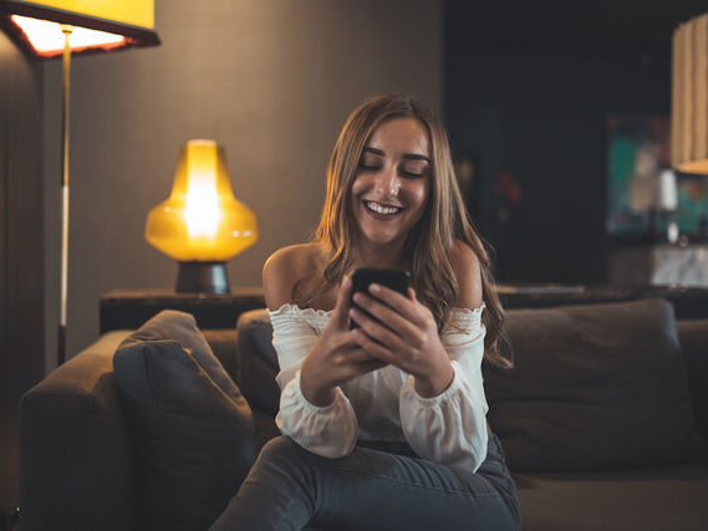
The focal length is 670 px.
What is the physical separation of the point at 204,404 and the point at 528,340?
0.99m

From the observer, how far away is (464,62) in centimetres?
663

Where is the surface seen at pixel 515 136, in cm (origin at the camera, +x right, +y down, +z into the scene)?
(161, -129, 666)

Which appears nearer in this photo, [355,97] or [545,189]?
[355,97]

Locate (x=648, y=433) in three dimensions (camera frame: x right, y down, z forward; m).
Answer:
(0.80, 0.46, 1.82)

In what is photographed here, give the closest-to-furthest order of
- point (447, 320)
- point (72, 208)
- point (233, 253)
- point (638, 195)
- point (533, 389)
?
point (447, 320), point (533, 389), point (233, 253), point (72, 208), point (638, 195)

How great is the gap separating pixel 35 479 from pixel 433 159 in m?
0.98

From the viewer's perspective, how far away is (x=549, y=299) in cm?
232

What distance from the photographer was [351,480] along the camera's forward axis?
1.14 meters

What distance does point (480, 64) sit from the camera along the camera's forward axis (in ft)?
21.8

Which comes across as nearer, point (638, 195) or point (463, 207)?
point (463, 207)

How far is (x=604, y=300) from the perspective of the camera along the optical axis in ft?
7.76

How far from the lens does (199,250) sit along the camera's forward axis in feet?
7.33

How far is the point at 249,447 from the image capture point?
4.65 ft

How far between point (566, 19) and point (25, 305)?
5203 mm

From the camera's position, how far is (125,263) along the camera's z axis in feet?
9.36

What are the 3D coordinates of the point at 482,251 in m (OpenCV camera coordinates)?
(0.29, -0.03, 1.53)

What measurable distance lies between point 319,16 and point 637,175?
477 cm

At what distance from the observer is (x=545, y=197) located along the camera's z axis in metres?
6.68

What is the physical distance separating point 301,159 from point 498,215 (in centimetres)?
400

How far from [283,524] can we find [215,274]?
1.33 m

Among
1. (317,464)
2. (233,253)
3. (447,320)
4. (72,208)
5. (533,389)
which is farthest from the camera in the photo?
(72,208)

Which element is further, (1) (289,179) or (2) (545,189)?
(2) (545,189)
